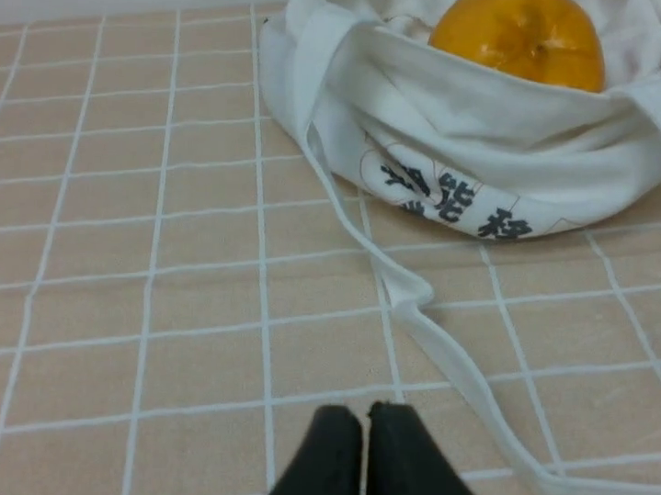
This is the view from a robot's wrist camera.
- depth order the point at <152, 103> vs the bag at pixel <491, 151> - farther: The point at <152, 103>
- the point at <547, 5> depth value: 35.5 centimetres
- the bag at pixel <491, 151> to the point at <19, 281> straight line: 20.5 centimetres
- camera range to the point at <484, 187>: 33.7 centimetres
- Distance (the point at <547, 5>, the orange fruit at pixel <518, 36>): 2.1 centimetres
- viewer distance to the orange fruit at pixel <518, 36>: 34.8 centimetres
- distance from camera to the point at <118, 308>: 34.0 centimetres
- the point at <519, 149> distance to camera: 33.5 centimetres
